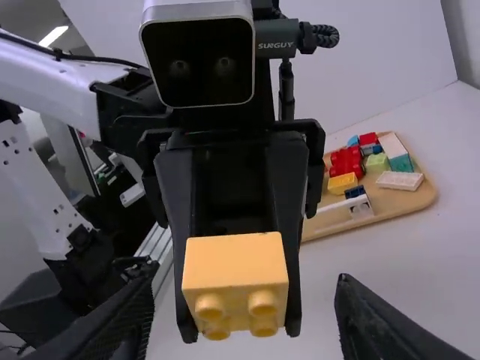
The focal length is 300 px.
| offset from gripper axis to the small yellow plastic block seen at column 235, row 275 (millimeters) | 2 to the left / 12 up |
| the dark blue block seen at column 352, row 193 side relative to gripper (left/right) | right |
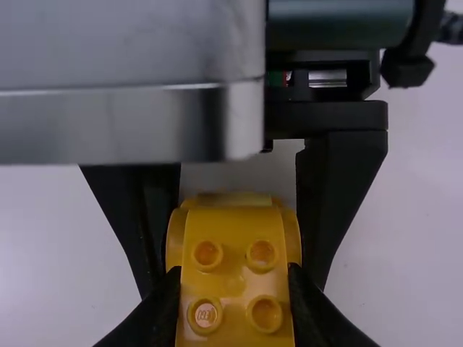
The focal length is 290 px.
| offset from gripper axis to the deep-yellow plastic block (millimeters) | 0 to the left / 18 up |
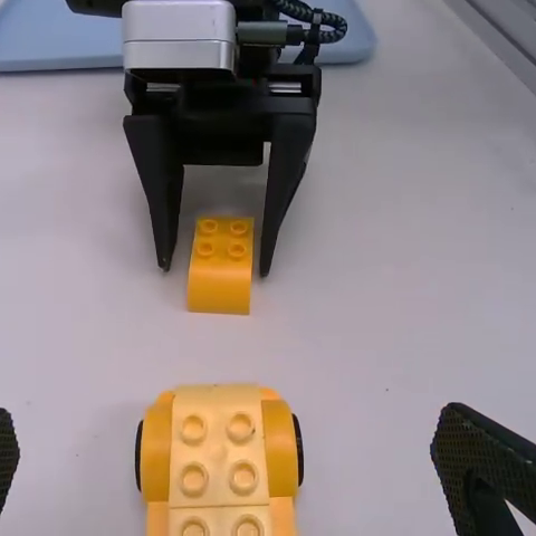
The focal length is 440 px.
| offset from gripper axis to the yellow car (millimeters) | 2 to the left / 42 down |
